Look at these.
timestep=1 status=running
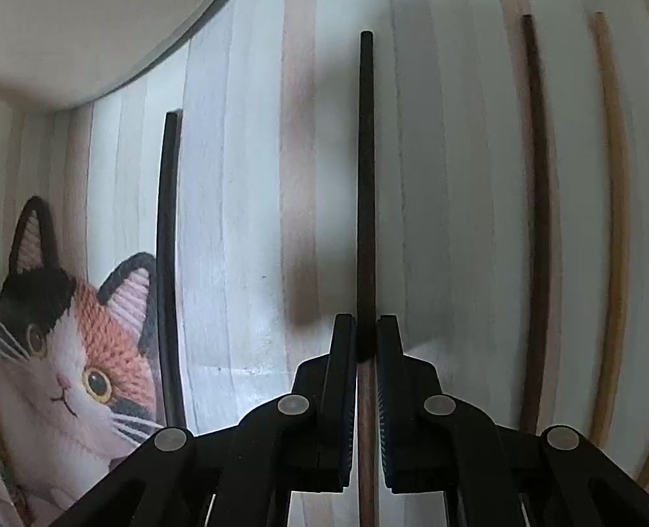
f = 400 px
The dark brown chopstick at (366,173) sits 130 millimetres from the camera.
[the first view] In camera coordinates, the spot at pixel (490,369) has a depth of 135 millimetres.
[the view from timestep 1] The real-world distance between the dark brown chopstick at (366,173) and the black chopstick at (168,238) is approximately 75 millimetres.
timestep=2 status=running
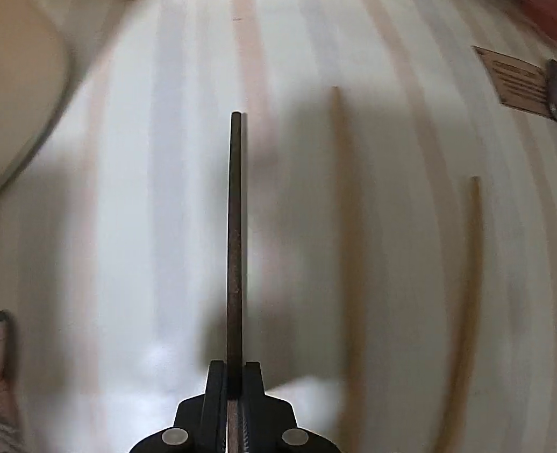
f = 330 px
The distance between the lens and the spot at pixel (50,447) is 116 millimetres.
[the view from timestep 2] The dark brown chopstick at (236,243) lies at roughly 140 millimetres from the camera.
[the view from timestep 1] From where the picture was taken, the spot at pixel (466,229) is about 129 millimetres away.
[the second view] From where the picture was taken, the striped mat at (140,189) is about 145 millimetres away.
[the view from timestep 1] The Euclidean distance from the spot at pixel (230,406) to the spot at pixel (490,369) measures 99 millimetres.
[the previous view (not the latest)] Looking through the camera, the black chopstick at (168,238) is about 140 millimetres away.
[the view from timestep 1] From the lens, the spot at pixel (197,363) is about 145 millimetres away.
